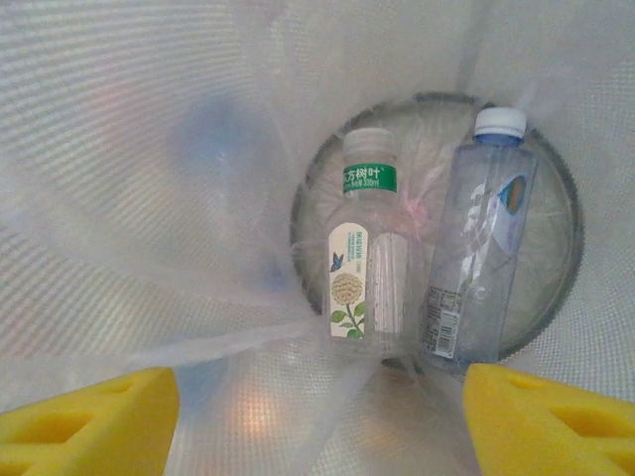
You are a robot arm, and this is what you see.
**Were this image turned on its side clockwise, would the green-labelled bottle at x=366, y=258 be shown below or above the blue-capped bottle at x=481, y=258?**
Above

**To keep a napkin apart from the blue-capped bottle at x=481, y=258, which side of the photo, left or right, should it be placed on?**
Left

